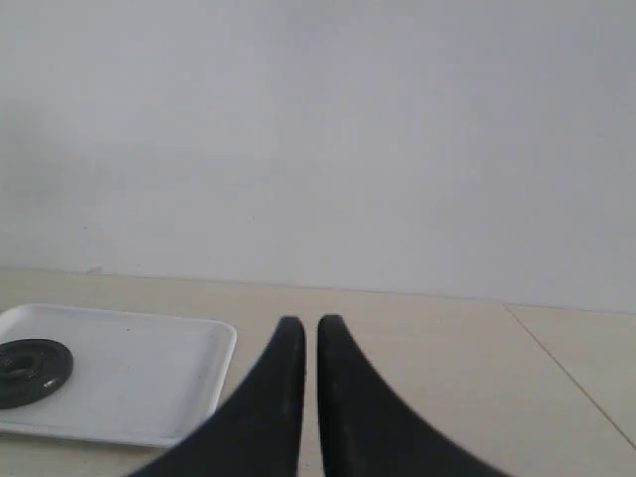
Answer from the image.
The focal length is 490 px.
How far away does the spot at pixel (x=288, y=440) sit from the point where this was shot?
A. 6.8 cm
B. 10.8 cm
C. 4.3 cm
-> A
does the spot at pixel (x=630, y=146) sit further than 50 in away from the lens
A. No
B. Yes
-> A
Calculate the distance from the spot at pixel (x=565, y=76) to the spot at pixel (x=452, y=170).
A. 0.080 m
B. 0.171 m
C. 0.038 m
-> B
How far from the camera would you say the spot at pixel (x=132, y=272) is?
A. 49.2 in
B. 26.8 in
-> B
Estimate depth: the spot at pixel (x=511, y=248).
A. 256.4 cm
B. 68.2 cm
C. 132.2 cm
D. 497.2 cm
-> B
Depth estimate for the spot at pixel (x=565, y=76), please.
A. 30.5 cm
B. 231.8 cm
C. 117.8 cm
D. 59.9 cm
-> D
